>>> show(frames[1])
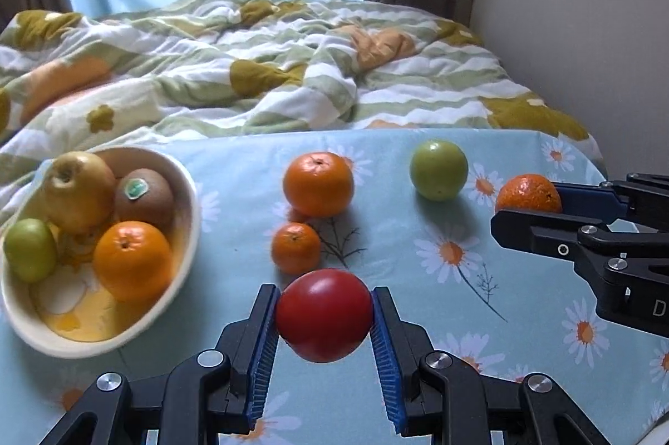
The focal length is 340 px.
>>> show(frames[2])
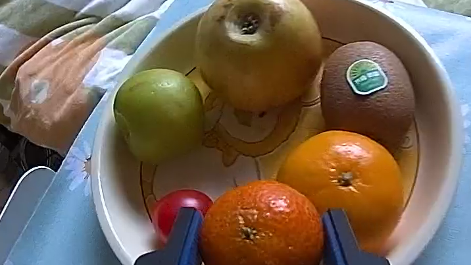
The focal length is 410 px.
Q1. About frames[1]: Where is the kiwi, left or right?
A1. left

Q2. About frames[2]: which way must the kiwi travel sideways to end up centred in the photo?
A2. left

